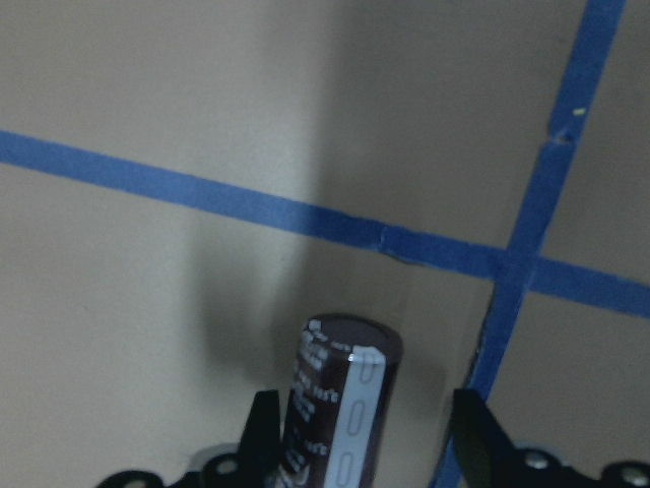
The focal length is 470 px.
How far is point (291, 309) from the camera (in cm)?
15.3
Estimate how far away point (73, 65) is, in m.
0.140
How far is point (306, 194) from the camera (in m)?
0.145
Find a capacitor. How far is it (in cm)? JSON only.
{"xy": [348, 358], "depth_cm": 13.2}
